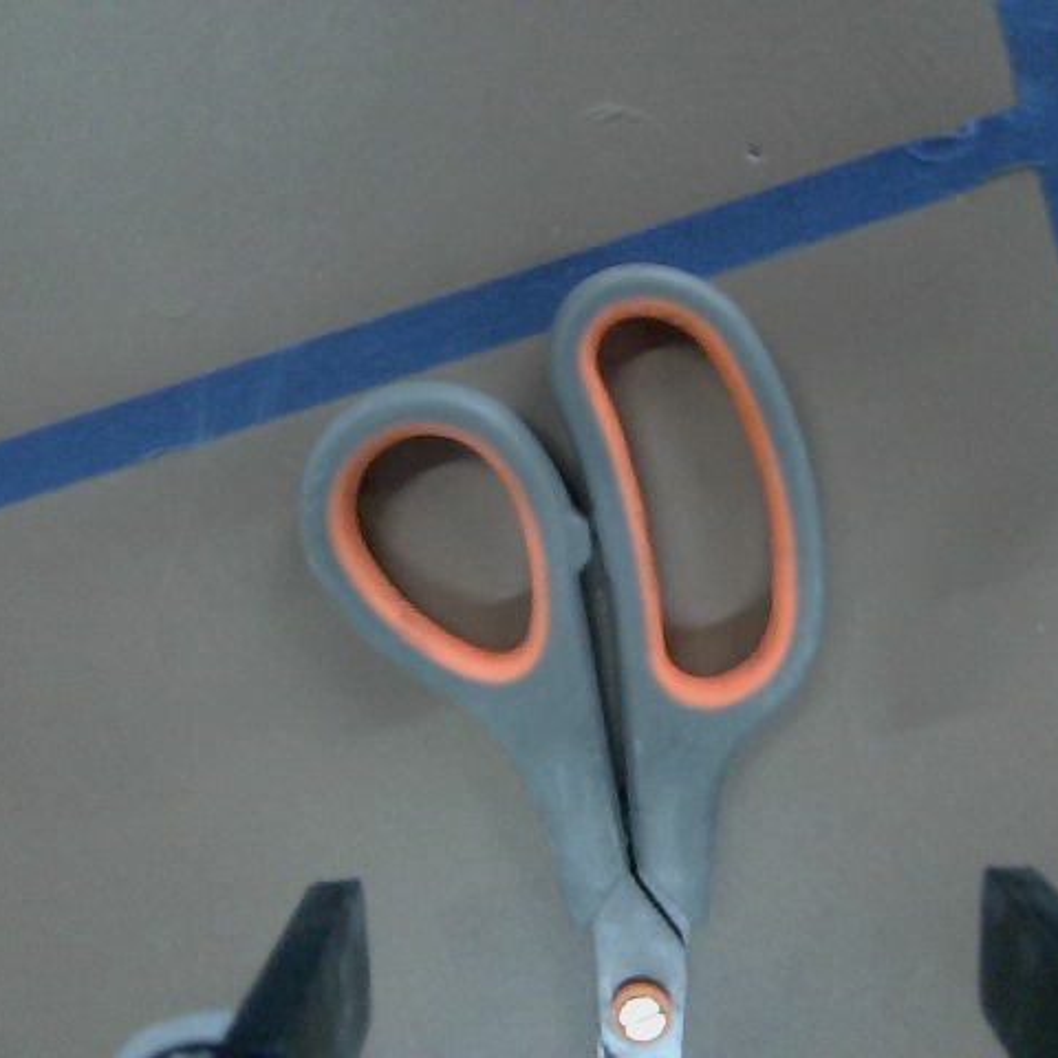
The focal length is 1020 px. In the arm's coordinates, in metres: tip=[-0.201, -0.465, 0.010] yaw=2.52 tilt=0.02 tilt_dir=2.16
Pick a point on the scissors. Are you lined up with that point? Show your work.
Scissors: at (600, 704)
Where the gripper would land: (662, 878)
Gap right in the picture ~ -0.009 m
Gap up in the picture ~ 0.030 m
Picture right, in the arm's axes = (cos(yaw), sin(yaw)) = (cos(2.52), sin(2.52)) = (-0.813, 0.582)
Picture up, in the arm's axes = (-sin(yaw), cos(yaw)) = (-0.582, -0.813)
Move = gap right * picture right + gap up * picture up = -0.009 * (-0.813, 0.582) + 0.030 * (-0.582, -0.813) = (-0.010, -0.030) m
Goal = tip + move = (-0.201, -0.465) + (-0.010, -0.030) = (-0.211, -0.495) m
Length of the move = sqrt((-0.010)**2 + (-0.030)**2) = 0.032 m
Lined up (within 0.02 m)? 0.032 >= 0.02, so no
